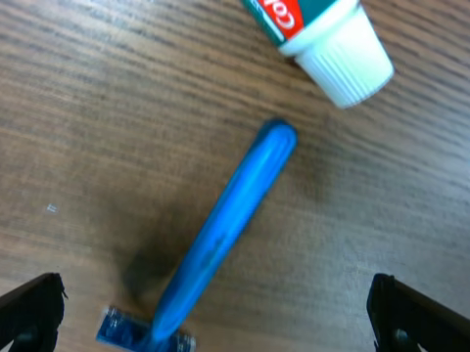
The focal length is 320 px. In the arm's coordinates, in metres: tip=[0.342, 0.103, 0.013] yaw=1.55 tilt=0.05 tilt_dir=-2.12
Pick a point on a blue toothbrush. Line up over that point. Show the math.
Blue toothbrush: pixel (140, 336)
Where the gripper would land: (216, 265)
Offset right in the image ≈ -0.031 m
Offset up in the image ≈ -0.046 m
Image right, in the arm's axes = (cos(yaw), sin(yaw)) = (cos(1.55), sin(1.55)) = (0.021, 1.000)
Image up, in the arm's axes = (-sin(yaw), cos(yaw)) = (-1.000, 0.021)
Move = offset right · image right + offset up · image up = -0.031 · (0.021, 1.000) + (-0.046) · (-1.000, 0.021) = (0.045, -0.032) m
Goal = tip + move = (0.342, 0.103) + (0.045, -0.032) = (0.387, 0.071) m
Length of the move = √(0.045² + (-0.032)²) = 0.055 m
Lined up before moving (within 0.02 m)? 0.055 ≥ 0.02, so no
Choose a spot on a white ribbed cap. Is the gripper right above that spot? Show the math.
White ribbed cap: pixel (345, 62)
Where the gripper would land: (216, 265)
Offset right in the image ≈ 0.029 m
Offset up in the image ≈ 0.064 m
Image right, in the arm's axes = (cos(yaw), sin(yaw)) = (cos(1.55), sin(1.55)) = (0.021, 1.000)
Image up, in the arm's axes = (-sin(yaw), cos(yaw)) = (-1.000, 0.021)
Move = offset right · image right + offset up · image up = 0.029 · (0.021, 1.000) + 0.064 · (-1.000, 0.021) = (-0.063, 0.030) m
Goal = tip + move = (0.342, 0.103) + (-0.063, 0.030) = (0.279, 0.133) m
Length of the move = √((-0.063)² + 0.030²) = 0.070 m
Lined up (within 0.02 m)? 0.070 ≥ 0.02, so no
